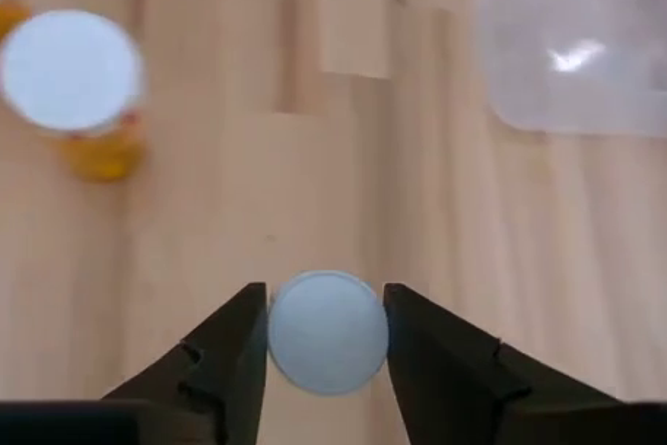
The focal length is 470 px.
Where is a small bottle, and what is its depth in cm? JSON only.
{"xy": [70, 62], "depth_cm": 15.9}
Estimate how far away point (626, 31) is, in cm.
31.0
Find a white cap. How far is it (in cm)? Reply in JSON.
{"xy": [329, 329], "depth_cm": 10.1}
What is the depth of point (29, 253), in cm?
20.4
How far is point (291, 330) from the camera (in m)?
0.101
